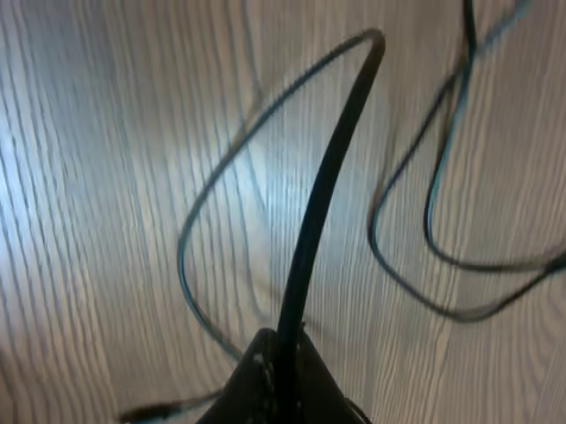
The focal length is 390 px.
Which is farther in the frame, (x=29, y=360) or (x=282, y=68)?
(x=29, y=360)

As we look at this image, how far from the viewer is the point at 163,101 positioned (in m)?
0.23

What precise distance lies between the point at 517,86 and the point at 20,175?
0.33m

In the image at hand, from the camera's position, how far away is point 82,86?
217 mm

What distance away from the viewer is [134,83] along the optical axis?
221 millimetres

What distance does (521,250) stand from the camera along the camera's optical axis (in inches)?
12.75

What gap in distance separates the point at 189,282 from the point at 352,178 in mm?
135

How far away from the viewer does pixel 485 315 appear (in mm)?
344

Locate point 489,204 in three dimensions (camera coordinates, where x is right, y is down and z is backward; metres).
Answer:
(0.162, -0.006, -0.300)

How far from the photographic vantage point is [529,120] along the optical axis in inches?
11.04

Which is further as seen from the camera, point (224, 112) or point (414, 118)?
point (414, 118)

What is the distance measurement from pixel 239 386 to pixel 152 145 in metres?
0.20

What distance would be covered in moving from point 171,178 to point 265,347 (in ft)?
0.60

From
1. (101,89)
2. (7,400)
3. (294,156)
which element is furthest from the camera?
(7,400)

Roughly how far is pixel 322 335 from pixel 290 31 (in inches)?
8.92

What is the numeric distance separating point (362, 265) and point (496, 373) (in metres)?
0.21

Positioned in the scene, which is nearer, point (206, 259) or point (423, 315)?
point (206, 259)

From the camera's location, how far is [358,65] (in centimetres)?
24.2

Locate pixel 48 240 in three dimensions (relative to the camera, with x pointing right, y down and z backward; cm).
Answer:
(-14.8, 1.8, -24.4)

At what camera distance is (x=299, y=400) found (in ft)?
0.20

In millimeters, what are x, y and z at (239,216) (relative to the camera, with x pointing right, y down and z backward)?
(-29, 3, -263)

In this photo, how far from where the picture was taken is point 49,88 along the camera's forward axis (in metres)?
0.21

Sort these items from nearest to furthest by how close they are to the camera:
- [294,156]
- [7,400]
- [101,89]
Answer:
1. [101,89]
2. [294,156]
3. [7,400]
